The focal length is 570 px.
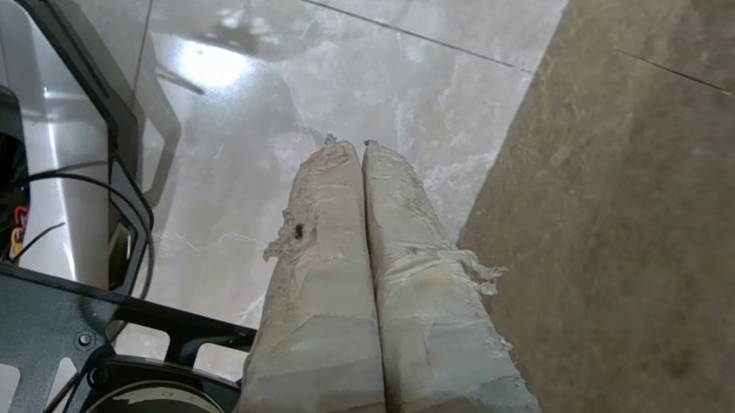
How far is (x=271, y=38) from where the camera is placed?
73.9 centimetres

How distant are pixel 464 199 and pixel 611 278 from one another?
321 mm

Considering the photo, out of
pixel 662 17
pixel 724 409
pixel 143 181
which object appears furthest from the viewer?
pixel 143 181

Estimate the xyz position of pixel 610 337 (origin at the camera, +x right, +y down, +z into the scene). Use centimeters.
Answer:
(24.8, 13.4, 61.0)

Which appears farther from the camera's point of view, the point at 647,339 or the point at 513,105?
the point at 513,105

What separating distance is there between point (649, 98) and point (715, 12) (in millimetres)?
97

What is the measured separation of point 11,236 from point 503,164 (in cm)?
67.2

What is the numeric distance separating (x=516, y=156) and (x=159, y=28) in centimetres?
52.8

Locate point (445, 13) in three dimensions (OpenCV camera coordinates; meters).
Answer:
(0.104, -0.261, 0.768)

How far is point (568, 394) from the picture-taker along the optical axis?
644 millimetres

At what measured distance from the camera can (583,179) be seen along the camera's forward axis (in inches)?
27.49

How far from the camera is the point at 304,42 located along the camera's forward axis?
750 mm

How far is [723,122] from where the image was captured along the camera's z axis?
0.540 m

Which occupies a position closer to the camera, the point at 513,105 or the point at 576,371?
the point at 576,371

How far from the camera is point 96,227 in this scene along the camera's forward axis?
1.971 feet

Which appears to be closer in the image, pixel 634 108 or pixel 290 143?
pixel 634 108

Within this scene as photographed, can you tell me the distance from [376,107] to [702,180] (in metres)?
0.412

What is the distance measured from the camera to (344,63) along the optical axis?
772 mm

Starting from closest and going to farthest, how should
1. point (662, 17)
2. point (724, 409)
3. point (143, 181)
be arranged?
point (724, 409) < point (662, 17) < point (143, 181)

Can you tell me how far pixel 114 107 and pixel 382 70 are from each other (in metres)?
0.370

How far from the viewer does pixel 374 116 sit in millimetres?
817

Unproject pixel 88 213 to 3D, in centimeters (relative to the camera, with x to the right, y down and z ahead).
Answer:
(-30.5, 0.8, 59.0)

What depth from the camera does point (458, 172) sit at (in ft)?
2.909
